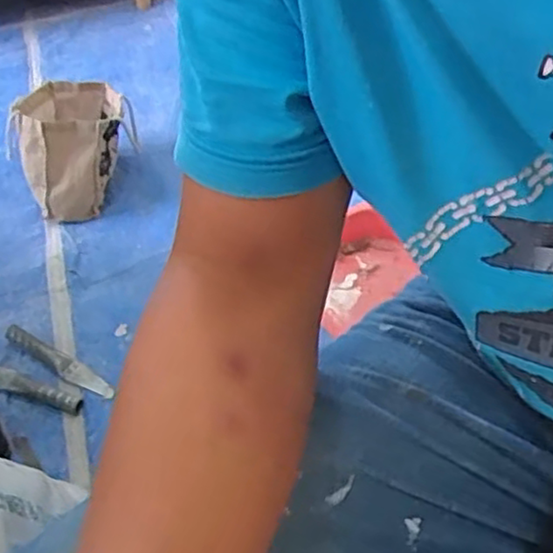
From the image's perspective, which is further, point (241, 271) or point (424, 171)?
point (241, 271)

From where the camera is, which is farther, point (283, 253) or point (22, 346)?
point (22, 346)

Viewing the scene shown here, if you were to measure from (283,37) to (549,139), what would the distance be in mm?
110

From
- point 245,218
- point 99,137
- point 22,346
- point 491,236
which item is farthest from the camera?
point 99,137

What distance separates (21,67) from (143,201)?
2.289 ft

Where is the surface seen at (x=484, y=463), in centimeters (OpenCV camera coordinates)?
(10.8, 9.7, 36.9)

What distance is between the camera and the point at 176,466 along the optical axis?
0.275 metres

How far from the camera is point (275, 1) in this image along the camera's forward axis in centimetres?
26.6

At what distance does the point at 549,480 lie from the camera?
1.190ft

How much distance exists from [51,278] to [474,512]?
899mm

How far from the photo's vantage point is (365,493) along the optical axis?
353 mm

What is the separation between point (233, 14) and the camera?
280 millimetres

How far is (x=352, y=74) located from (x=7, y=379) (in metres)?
0.848

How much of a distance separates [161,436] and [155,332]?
0.056 m

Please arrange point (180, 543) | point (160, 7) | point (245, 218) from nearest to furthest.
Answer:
point (180, 543) < point (245, 218) < point (160, 7)

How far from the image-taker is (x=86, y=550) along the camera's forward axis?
0.894 feet

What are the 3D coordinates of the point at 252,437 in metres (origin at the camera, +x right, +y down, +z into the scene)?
(-0.010, 0.067, 0.291)

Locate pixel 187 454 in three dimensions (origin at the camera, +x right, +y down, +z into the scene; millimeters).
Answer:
(-36, 72, 278)

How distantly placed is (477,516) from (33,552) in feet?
0.720

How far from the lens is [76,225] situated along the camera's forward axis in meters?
1.211

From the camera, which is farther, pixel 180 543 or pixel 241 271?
pixel 241 271

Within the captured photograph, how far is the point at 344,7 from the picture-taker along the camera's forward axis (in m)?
0.251

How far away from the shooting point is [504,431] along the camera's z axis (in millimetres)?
371
